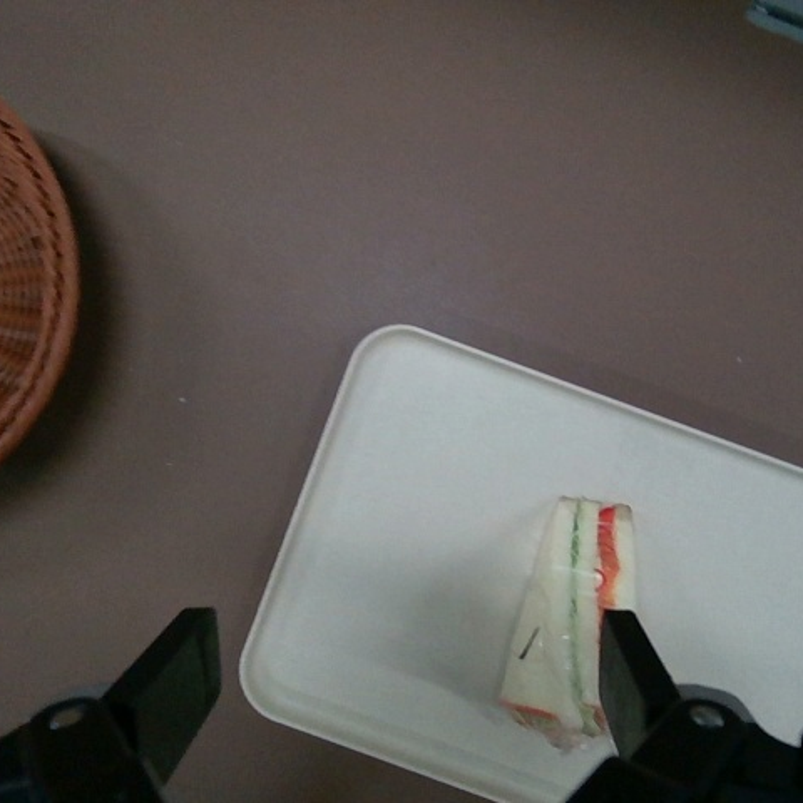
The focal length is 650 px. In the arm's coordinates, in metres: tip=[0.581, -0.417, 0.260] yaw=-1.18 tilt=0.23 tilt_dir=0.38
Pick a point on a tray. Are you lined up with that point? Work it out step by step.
Tray: pixel (449, 450)
Where the gripper would land: (441, 517)
Offset right in the picture ≈ 0.006 m
Offset up in the picture ≈ 0.043 m
Picture right, in the arm's axes = (cos(yaw), sin(yaw)) = (cos(-1.18), sin(-1.18)) = (0.381, -0.925)
Picture up, in the arm's axes = (-sin(yaw), cos(yaw)) = (0.925, 0.381)
Move = offset right * picture right + offset up * picture up = 0.006 * (0.381, -0.925) + 0.043 * (0.925, 0.381) = (0.042, 0.011) m
New position = tip + move = (0.581, -0.417) + (0.042, 0.011) = (0.623, -0.406) m
Length of the move = sqrt(0.042^2 + 0.011^2) = 0.043 m
Lined up (within 0.02 m)? 0.043 >= 0.02, so no
